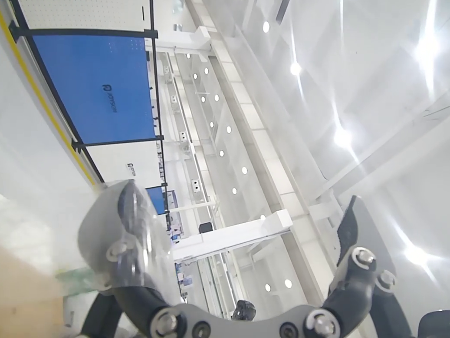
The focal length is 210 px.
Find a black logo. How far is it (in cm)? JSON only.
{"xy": [106, 87], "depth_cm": 219.6}
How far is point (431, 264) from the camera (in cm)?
379.3
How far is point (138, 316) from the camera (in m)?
0.065
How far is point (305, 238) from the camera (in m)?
5.832
